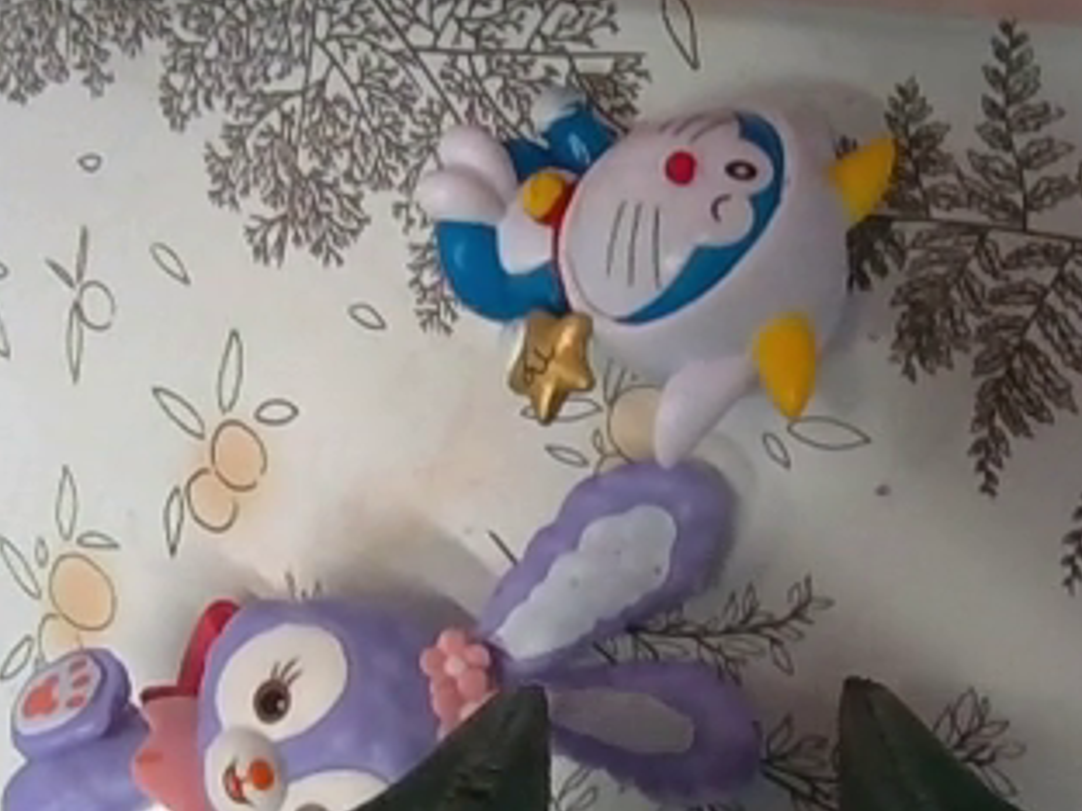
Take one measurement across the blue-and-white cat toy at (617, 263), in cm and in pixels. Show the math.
True size ≈ 4.5 cm
Endpoints: (427, 217), (845, 318)
Size in the image = sqrt((845 - 427)^2 + (318 - 217)^2) = 430 px
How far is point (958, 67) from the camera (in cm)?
14.0
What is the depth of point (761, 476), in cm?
15.4
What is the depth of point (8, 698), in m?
0.206
